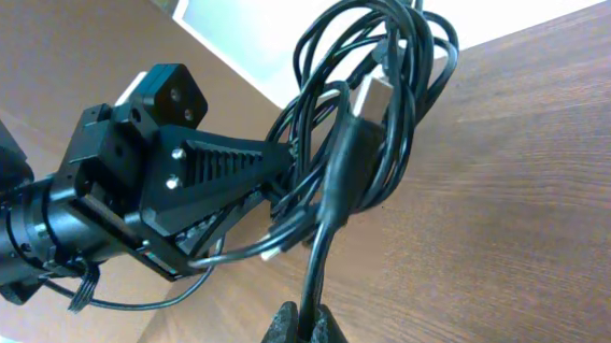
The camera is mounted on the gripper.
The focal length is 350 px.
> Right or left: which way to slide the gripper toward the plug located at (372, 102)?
Right, I think.
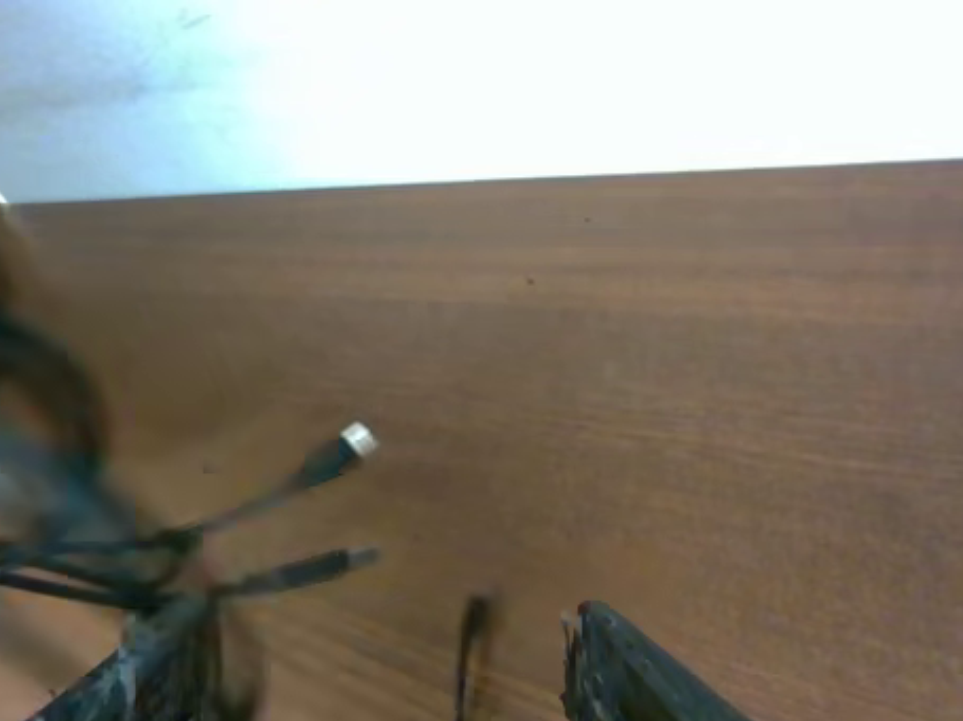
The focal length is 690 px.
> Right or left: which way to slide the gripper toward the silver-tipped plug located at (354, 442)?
Left, I think.
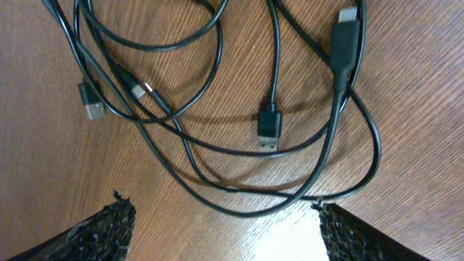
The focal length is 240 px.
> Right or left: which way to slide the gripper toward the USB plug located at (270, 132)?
Right, I think.
